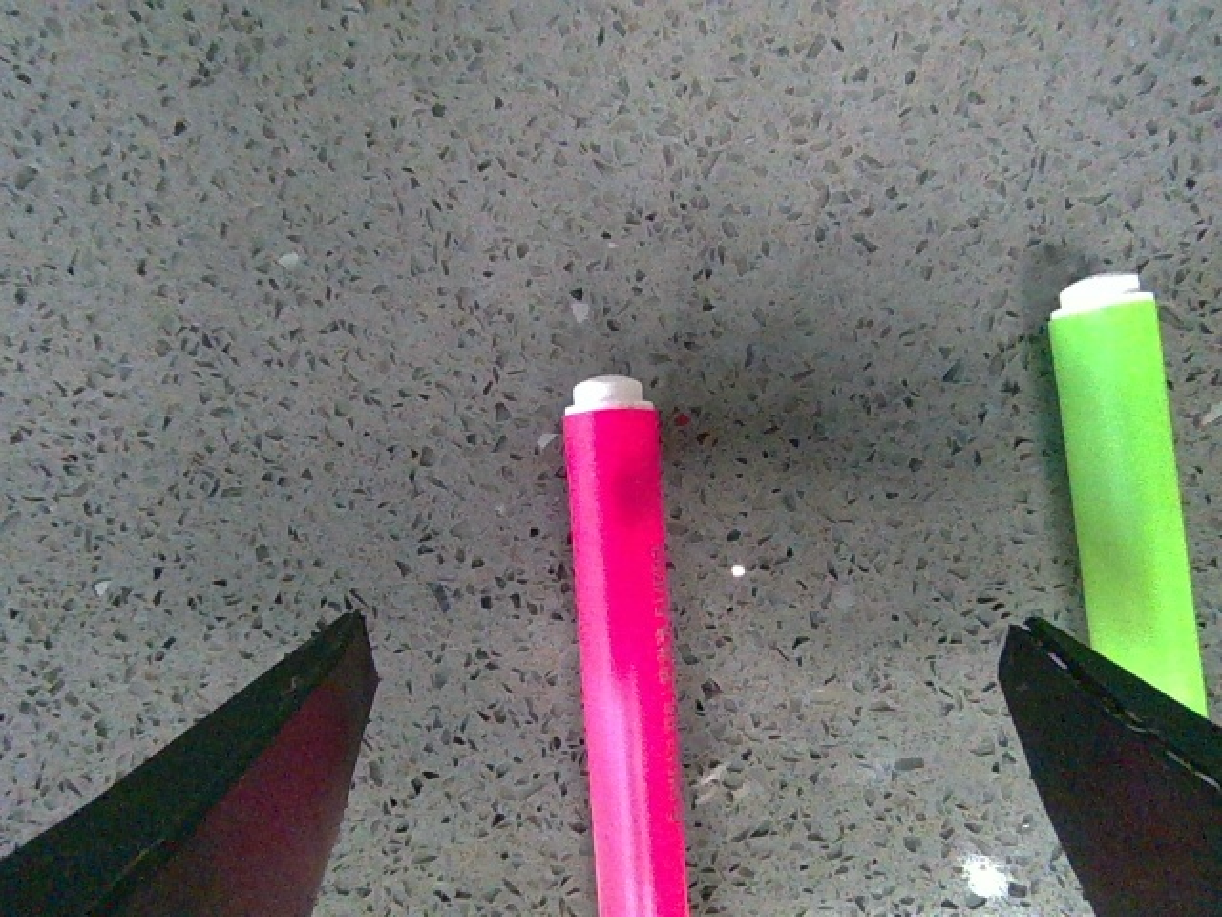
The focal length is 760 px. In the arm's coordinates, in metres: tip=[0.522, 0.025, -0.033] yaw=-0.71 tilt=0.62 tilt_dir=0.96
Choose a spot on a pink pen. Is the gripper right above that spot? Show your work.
Pink pen: pixel (613, 453)
Spot straight below the gripper: (670, 620)
Offset right in the image ≈ -0.009 m
Offset up in the image ≈ 0.026 m
Image right, in the arm's axes = (cos(yaw), sin(yaw)) = (cos(-0.71), sin(-0.71)) = (0.758, -0.652)
Image up, in the arm's axes = (-sin(yaw), cos(yaw)) = (0.652, 0.758)
Move = offset right × image right + offset up × image up = -0.009 × (0.758, -0.652) + 0.026 × (0.652, 0.758) = (0.010, 0.026) m
Goal = tip + move = (0.522, 0.025) + (0.010, 0.026) = (0.532, 0.051) m
Length of the move = √(0.010² + 0.026²) = 0.028 m
Lined up (within 0.02 m)? 0.028 ≥ 0.02, so no
